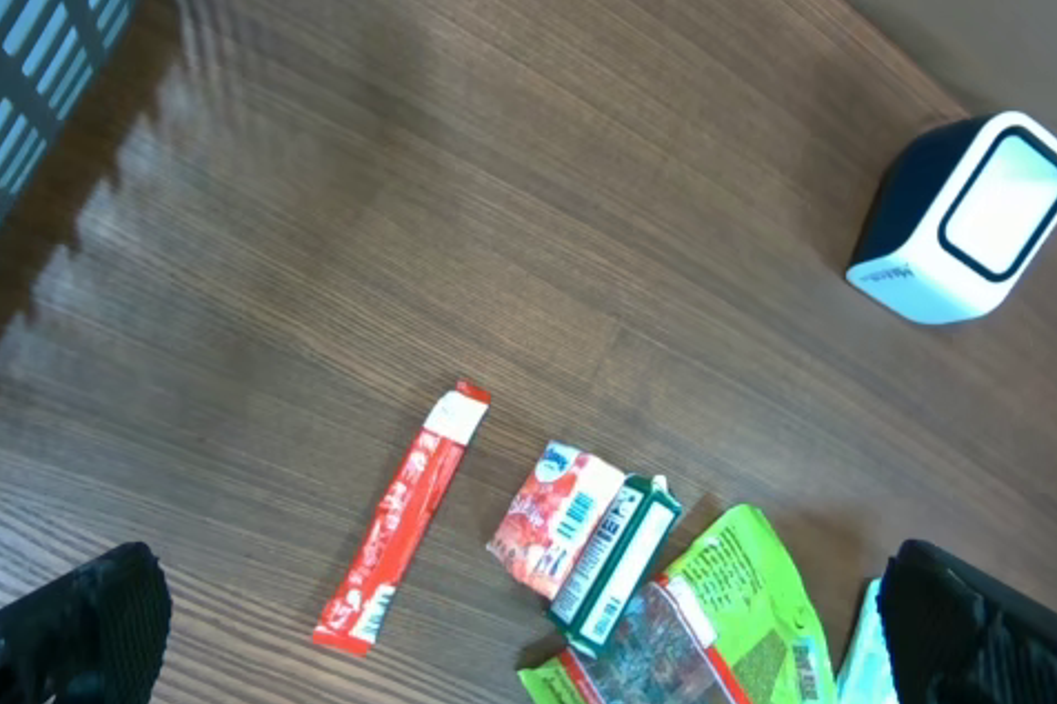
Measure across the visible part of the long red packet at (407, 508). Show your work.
Real size ≈ 15.2 cm
Endpoints: (338, 646), (470, 384)
Size in the image = √((470 - 338)² + (646 - 384)²) = 293 px
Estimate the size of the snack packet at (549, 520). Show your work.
Real size ≈ 7.2 cm
Endpoints: (516, 577), (589, 455)
Size in the image = √((589 - 516)² + (577 - 455)²) = 142 px
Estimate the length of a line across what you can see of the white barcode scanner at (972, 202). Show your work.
Real size ≈ 10.4 cm
Endpoints: (914, 141), (1028, 260)
Size in the image = √((1028 - 914)² + (260 - 141)²) = 165 px
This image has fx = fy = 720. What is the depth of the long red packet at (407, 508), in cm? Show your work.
Distance from the camera = focal length · real size / size in the image = 720 · 15.2 / 293 = 37.4 cm
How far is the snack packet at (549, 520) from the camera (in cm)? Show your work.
Distance from the camera = focal length · real size / size in the image = 720 · 7.2 / 142 = 36.5 cm
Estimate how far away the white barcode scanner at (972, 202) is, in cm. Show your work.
Distance from the camera = focal length · real size / size in the image = 720 · 10.4 / 165 = 45.4 cm
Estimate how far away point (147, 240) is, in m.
0.349
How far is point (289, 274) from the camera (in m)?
0.372
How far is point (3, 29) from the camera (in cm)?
20.2
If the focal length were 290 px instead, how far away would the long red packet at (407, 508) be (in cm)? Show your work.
Distance from the camera = focal length · real size / size in the image = 290 · 15.2 / 293 = 15.0 cm
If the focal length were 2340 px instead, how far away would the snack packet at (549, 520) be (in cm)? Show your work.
Distance from the camera = focal length · real size / size in the image = 2340 · 7.2 / 142 = 118.6 cm
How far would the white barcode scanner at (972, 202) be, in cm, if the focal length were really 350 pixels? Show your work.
Distance from the camera = focal length · real size / size in the image = 350 · 10.4 / 165 = 22.1 cm
